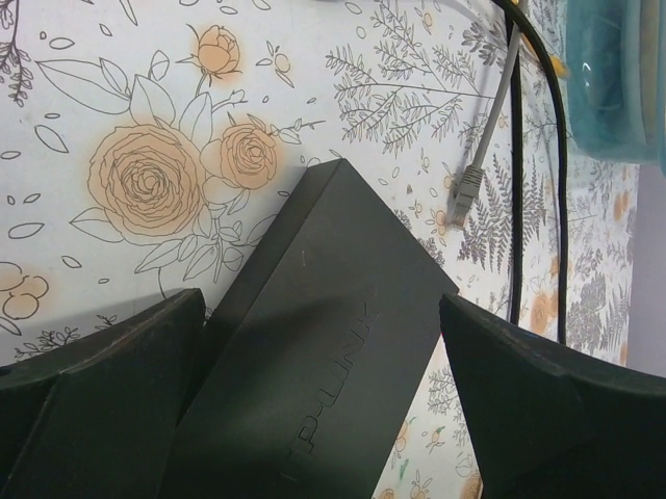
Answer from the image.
The range from the camera to pixel (24, 193) is 11.6 cm.
Between pixel (386, 452) and pixel (237, 317), the nearer to the camera turns out to be pixel (237, 317).
Measured point to point, pixel (24, 193) and pixel (159, 482) are 9.1 cm apart.
Pixel (159, 482) has a depth from the camera of 11.2 cm.
Of pixel (116, 86) and pixel (520, 390), the more distant from the viewpoint is pixel (116, 86).
Pixel (306, 277) sits 15.7 cm from the camera.
